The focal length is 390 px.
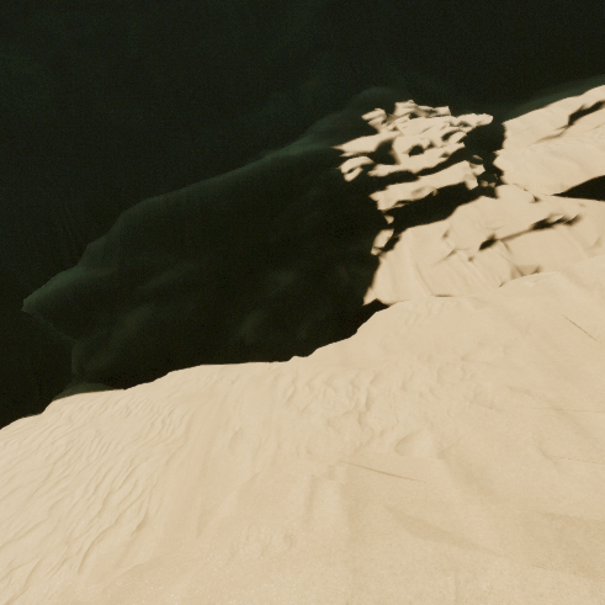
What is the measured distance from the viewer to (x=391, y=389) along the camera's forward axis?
5342mm

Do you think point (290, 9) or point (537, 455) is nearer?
point (537, 455)

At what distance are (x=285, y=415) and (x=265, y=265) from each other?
10414 mm

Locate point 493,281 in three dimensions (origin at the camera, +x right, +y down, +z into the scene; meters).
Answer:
(5.61, -0.62, 11.81)

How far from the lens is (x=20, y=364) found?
18925 mm

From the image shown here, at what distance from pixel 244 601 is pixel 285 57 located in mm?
22238

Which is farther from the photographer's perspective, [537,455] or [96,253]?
[96,253]

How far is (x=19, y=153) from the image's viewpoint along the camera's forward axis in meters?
18.0

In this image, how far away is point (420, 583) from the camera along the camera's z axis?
80.1 inches

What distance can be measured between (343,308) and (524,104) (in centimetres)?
1275

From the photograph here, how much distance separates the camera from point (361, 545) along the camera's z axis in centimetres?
231

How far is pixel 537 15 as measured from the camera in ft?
57.8

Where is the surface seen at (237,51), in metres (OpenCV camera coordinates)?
(-3.10, -11.85, 18.33)

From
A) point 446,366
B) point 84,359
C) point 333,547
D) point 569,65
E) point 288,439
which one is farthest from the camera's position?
point 569,65

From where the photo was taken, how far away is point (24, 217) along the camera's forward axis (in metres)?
18.7

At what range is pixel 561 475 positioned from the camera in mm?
3120

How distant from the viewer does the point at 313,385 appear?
20.1ft

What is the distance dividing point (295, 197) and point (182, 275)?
530cm

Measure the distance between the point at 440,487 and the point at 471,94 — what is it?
20130mm

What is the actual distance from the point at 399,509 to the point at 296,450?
2508 millimetres

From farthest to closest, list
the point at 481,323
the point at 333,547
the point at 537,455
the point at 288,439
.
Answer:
the point at 481,323 → the point at 288,439 → the point at 537,455 → the point at 333,547

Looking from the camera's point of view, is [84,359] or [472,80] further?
[472,80]

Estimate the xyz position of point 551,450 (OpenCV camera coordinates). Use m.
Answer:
(2.06, 1.23, 3.36)
